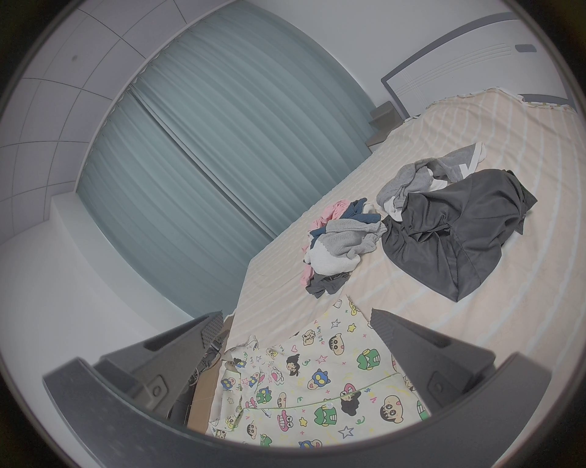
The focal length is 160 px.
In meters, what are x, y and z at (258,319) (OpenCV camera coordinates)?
(-0.151, 0.371, 0.627)

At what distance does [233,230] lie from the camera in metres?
1.519

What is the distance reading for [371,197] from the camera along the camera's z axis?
672 mm

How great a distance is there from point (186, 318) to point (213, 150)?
6.568ft

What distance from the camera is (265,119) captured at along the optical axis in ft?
3.961

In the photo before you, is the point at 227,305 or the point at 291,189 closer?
the point at 291,189

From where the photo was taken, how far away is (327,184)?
1.497 meters

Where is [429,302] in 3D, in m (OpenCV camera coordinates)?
(0.266, 0.133, 0.231)

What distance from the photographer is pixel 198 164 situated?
125.1 cm

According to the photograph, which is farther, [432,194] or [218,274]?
[218,274]

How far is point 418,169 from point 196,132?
166.1 centimetres

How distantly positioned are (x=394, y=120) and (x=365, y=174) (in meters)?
0.862

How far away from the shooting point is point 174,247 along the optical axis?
147.7 cm

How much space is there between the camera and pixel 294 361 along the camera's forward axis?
13.21 inches

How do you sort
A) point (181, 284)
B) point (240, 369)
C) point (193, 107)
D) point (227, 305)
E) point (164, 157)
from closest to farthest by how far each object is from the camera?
1. point (240, 369)
2. point (193, 107)
3. point (164, 157)
4. point (181, 284)
5. point (227, 305)

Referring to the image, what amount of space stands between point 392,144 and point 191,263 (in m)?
2.165

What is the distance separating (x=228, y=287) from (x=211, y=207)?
957mm

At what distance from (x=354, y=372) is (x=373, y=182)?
80.8cm

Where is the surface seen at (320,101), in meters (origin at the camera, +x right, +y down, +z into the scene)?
(0.265, -1.241, 1.202)

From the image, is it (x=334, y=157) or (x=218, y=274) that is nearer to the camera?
(x=334, y=157)

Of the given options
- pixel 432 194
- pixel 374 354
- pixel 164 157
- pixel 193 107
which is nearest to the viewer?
pixel 374 354

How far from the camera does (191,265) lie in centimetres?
158.0

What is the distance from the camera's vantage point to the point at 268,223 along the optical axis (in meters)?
1.536
